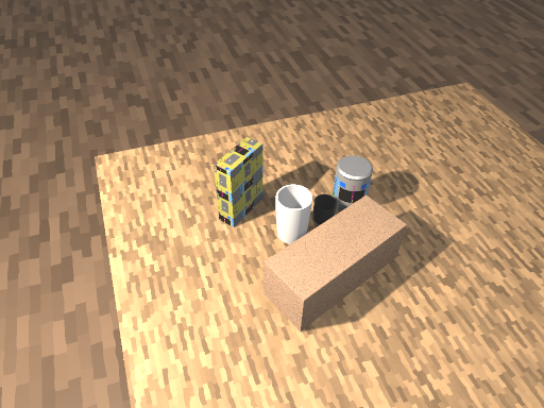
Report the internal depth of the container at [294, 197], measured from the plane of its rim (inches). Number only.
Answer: 4
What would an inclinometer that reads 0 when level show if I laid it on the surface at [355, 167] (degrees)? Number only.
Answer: 0
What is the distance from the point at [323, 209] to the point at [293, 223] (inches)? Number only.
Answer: 3
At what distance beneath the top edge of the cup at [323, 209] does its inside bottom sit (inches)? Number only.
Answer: 2
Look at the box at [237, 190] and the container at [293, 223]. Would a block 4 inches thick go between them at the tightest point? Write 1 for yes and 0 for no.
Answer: 0
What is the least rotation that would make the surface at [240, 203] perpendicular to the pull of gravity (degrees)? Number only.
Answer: 90
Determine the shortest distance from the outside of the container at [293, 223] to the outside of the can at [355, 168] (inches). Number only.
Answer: 3
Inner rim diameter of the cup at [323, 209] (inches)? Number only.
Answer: 2
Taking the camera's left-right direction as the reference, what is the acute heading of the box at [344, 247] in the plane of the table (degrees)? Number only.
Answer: 40
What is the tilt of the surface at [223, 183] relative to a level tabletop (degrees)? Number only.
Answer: 90
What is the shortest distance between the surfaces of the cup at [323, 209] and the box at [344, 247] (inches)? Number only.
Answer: 2
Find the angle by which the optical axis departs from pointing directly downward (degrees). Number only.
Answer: 44
